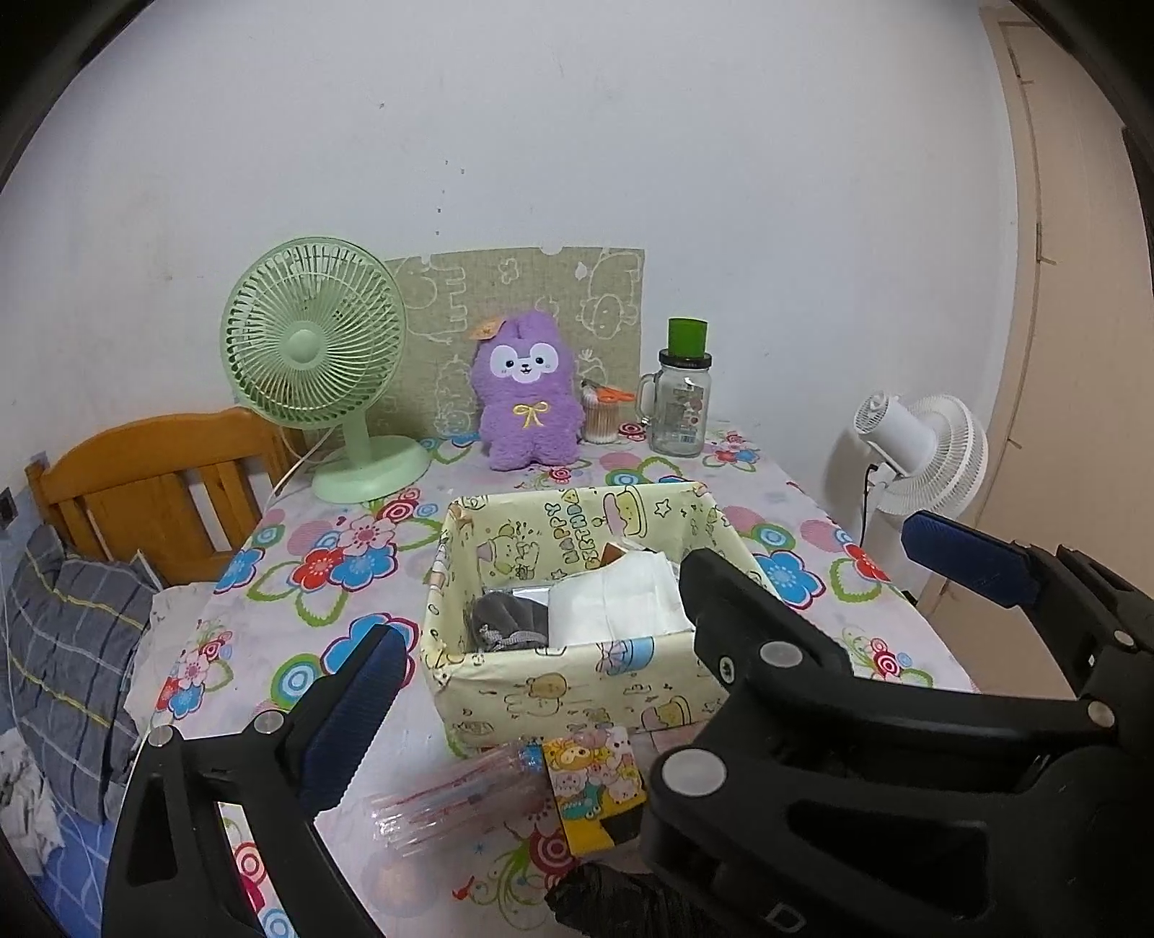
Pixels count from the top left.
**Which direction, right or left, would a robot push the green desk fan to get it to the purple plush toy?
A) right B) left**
A

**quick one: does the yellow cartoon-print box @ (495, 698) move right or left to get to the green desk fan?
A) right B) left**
B

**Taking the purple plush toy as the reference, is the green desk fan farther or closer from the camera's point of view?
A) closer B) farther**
A

